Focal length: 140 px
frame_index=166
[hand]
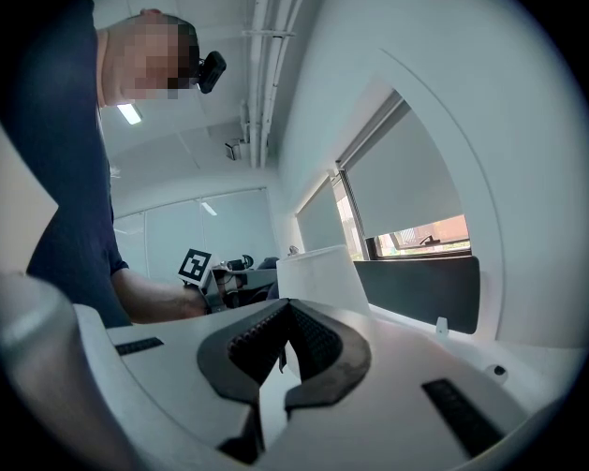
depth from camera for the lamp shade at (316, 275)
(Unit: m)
~0.17 m

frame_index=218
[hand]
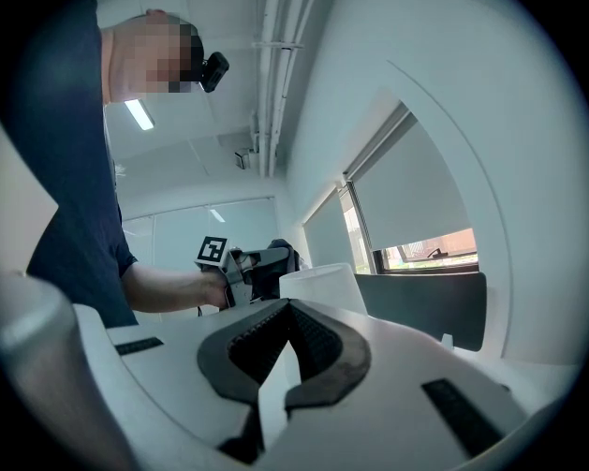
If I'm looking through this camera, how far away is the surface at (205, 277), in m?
~0.23 m

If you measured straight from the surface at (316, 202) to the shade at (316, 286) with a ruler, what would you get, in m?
~1.56 m

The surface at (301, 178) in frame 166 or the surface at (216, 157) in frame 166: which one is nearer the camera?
the surface at (301, 178) in frame 166

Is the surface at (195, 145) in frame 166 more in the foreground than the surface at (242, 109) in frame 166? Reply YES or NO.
NO

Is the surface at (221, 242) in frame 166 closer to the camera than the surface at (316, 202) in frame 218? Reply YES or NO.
NO

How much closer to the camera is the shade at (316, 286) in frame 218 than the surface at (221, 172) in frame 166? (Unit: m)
2.33 m

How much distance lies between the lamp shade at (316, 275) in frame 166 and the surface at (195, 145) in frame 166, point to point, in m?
~3.72 m

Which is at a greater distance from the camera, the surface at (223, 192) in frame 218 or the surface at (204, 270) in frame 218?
the surface at (223, 192) in frame 218

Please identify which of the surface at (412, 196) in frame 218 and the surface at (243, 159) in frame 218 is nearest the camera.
the surface at (412, 196) in frame 218

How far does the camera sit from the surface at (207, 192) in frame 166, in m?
~2.40 m

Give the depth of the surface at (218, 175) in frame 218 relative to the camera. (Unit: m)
~2.61 m

